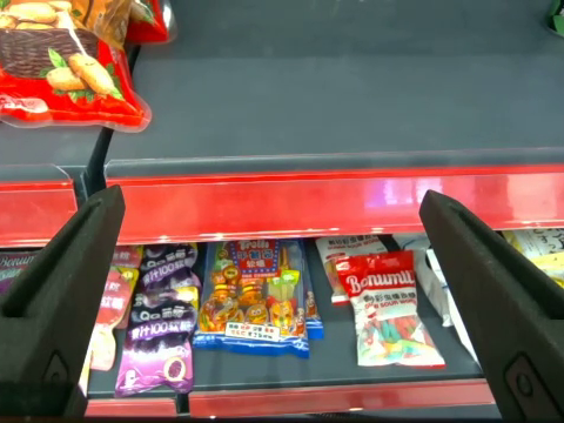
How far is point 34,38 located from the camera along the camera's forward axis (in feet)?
0.807

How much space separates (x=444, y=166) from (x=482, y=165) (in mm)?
23

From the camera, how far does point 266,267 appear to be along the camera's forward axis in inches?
21.00

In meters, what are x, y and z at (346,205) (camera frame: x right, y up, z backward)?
(0.039, 0.004, -0.244)

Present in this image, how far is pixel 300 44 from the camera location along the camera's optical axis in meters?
0.331

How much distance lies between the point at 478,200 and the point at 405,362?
31.2cm

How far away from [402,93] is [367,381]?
34.8cm

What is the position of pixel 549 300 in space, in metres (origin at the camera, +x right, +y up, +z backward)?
(0.055, -0.019, -0.085)

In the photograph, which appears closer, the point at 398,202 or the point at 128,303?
the point at 398,202

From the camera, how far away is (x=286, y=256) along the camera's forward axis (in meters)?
0.552

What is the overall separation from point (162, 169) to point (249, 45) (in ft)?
0.530

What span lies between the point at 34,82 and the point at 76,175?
0.092 m

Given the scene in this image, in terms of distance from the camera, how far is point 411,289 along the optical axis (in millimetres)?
552

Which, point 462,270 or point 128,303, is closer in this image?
point 462,270

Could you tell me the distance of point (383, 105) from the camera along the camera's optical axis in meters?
0.274

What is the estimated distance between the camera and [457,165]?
0.801ft

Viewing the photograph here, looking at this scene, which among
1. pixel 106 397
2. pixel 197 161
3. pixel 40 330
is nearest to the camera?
pixel 40 330

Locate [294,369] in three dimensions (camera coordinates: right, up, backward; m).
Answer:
(0.014, -0.194, -0.472)

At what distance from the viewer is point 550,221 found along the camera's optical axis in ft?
0.846

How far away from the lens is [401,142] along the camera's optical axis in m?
0.248

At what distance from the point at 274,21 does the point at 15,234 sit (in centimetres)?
28.3

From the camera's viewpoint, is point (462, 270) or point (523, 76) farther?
point (523, 76)

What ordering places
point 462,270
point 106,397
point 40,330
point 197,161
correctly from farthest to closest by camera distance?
point 106,397
point 197,161
point 462,270
point 40,330
